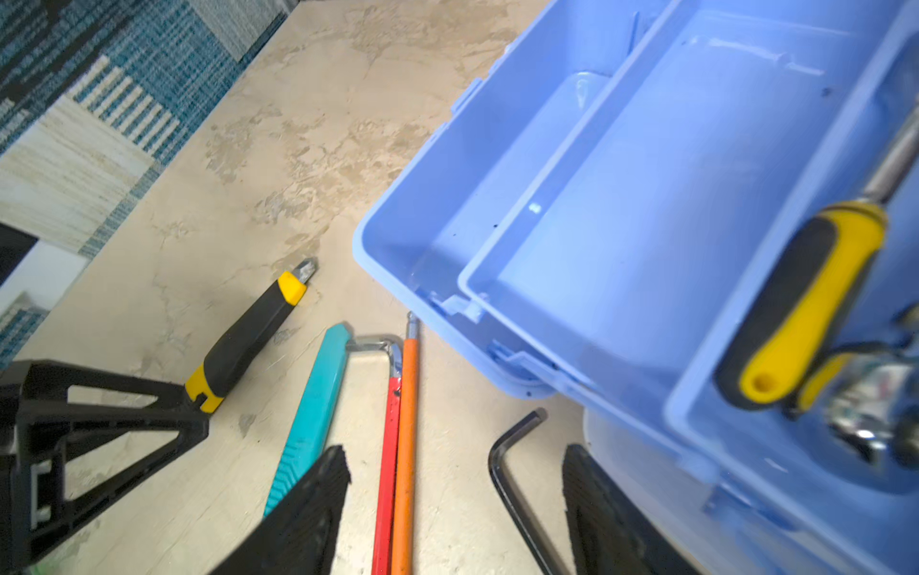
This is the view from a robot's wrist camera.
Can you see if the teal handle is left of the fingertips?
yes
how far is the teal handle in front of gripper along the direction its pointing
0.107 meters
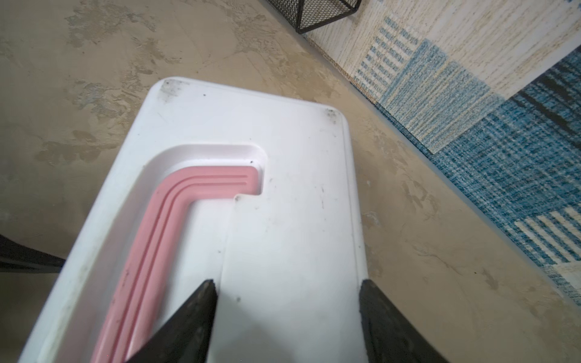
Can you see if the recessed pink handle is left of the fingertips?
yes
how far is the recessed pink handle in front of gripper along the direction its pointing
0.041 meters
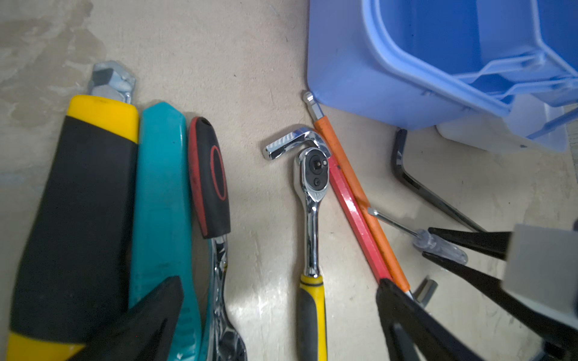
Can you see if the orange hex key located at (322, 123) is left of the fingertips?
no
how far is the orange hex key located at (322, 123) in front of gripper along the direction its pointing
0.097 meters
